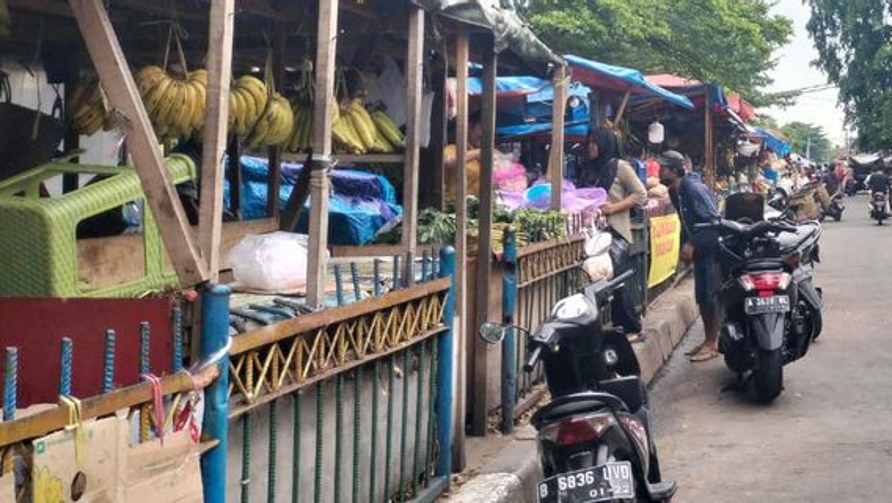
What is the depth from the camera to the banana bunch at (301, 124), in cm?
577.0
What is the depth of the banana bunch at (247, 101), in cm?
491.4
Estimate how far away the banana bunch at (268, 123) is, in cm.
524.2
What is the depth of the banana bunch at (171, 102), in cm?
440.6
